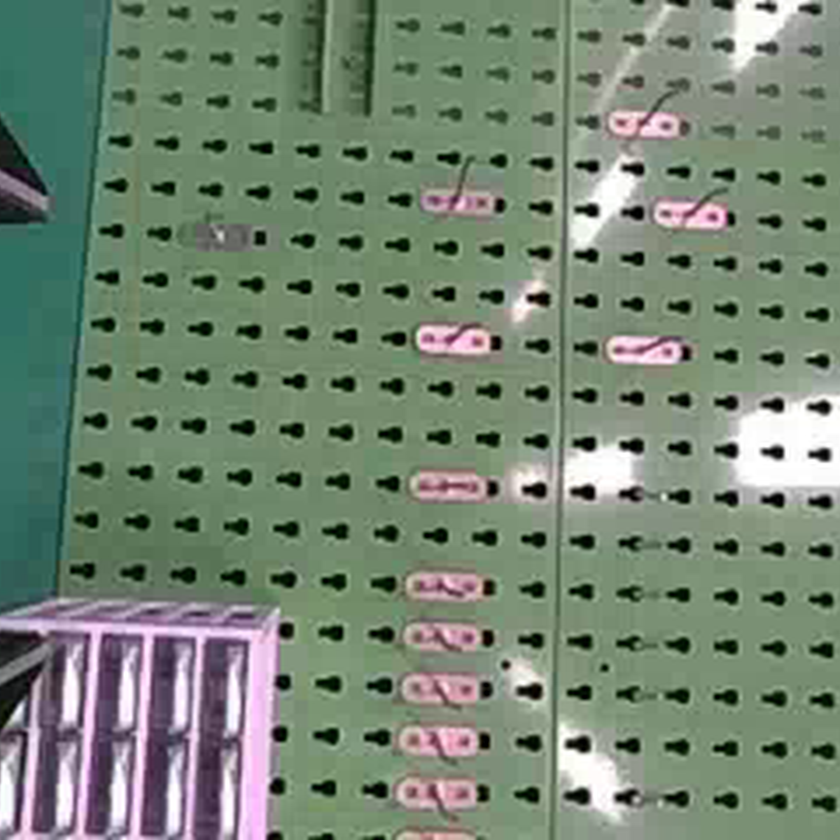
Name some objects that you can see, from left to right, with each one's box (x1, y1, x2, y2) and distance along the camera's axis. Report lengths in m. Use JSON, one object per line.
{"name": "pink pegboard hook", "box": [396, 777, 480, 812], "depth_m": 0.738}
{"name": "pink pegboard hook", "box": [399, 672, 483, 707], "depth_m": 0.746}
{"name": "pink pegboard hook", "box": [399, 724, 480, 760], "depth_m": 0.743}
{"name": "pink pegboard hook", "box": [402, 623, 483, 654], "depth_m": 0.755}
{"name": "pink pegboard hook", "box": [406, 570, 486, 602], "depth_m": 0.756}
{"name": "pink pegboard hook", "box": [410, 472, 490, 504], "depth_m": 0.767}
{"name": "pink pegboard hook", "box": [416, 326, 494, 357], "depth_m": 0.778}
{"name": "pink pegboard hook", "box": [420, 189, 500, 217], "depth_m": 0.799}
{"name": "pink pegboard hook", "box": [606, 112, 686, 140], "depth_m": 0.810}
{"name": "pink pegboard hook", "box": [606, 336, 690, 368], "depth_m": 0.785}
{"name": "pink pegboard hook", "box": [654, 200, 732, 231], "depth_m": 0.800}

